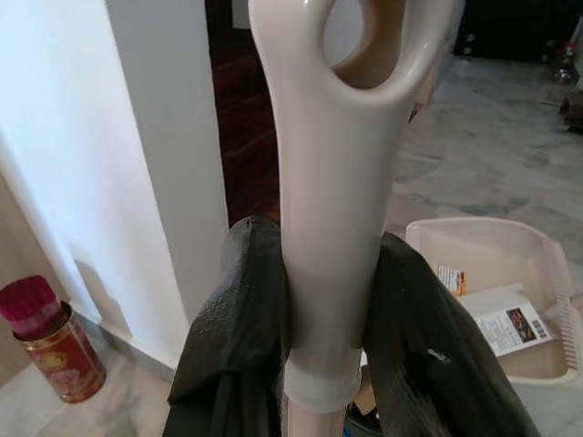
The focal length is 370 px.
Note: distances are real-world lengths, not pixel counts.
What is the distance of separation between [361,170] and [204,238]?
631 mm

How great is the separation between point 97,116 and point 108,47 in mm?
107

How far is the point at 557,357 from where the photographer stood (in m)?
0.52

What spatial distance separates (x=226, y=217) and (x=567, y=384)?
22.86 inches

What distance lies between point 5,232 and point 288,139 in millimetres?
962

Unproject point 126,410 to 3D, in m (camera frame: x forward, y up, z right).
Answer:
(0.847, -0.441, -0.387)

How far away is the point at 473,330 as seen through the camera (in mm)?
65

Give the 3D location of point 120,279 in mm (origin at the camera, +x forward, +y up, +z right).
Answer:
(751, -123, -354)

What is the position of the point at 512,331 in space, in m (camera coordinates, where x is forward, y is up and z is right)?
(0.531, -0.164, 0.315)

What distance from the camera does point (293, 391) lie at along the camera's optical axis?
9.9 centimetres

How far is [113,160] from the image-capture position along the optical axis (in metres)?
0.53

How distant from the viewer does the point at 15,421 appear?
0.83 meters

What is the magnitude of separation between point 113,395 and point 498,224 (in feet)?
2.98

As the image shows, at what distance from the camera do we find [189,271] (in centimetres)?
65.7

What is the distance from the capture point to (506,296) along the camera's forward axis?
22.62 inches

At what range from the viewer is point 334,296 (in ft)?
0.25

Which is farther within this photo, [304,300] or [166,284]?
[166,284]

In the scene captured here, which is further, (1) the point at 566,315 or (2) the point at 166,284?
(2) the point at 166,284

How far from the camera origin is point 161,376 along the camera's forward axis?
0.89 metres

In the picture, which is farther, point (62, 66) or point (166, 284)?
point (166, 284)

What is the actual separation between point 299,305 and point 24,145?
30.09 inches

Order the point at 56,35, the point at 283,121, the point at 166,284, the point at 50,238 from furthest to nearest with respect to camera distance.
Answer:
the point at 50,238 → the point at 166,284 → the point at 56,35 → the point at 283,121

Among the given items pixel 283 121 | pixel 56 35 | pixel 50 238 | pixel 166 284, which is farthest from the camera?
pixel 50 238
